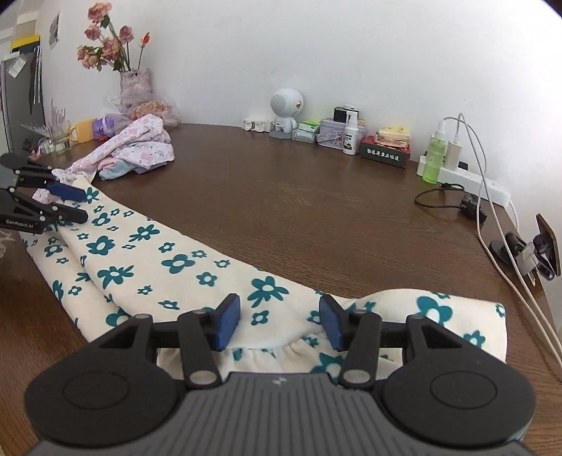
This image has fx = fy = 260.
Please tell me the depth of the point at (337, 120) as seen from the camera. (Unit: inches)

21.7 inches

Tell me how far into the scene the point at (395, 202) sits, measured from the camera. (Unit: inches)

14.0 inches

Which one is more distant from the lens: the point at (132, 153) or the point at (338, 125)?

the point at (338, 125)

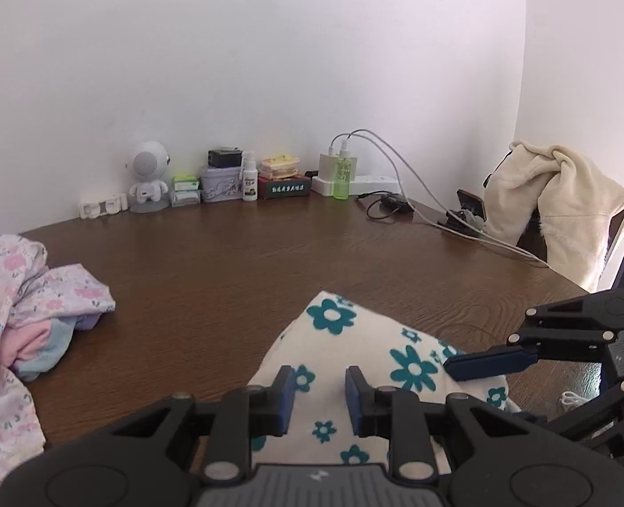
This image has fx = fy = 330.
Please tell me the depth of the point at (64, 348) as seen from the camera. (Unit: inches)

8.5 inches

Tell me how far into the scene the point at (131, 259) sits, measured from the camera. (Unit: inches)

15.1 inches

Which one is more distant from the lens: the point at (537, 236) or the point at (337, 329)?

the point at (537, 236)

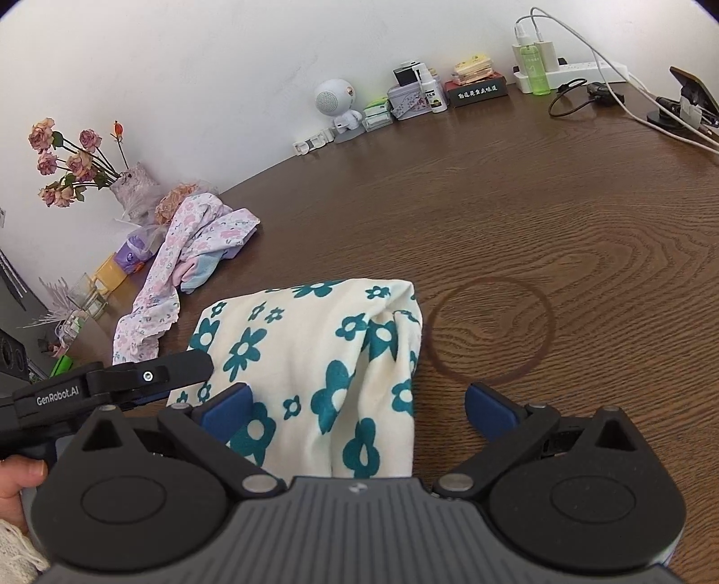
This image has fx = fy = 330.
Please tell me the depth of the point at (428, 112) as seen from the camera. (Unit: inches)

21.2 inches

Tell me how far into the scene the point at (371, 232) sits, measured from the camera. (Unit: inches)

12.2 inches

Which one is more distant from the lens: the point at (310, 98) or the point at (380, 501)?

the point at (310, 98)

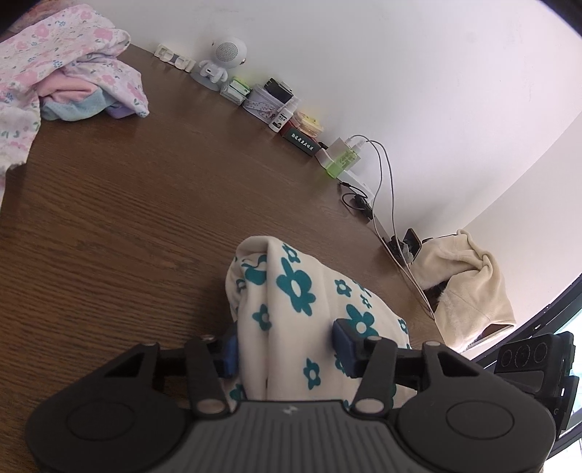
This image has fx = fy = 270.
Please tell me the depth of the point at (441, 107) as seen from the camera. (Unit: inches)

26.6 inches

Tell me how far into the scene the point at (86, 229) sits, measured from the camera. (Unit: inches)

5.0 inches

Which one is more distant from the lens: the point at (353, 365) or the point at (334, 179)?

the point at (334, 179)

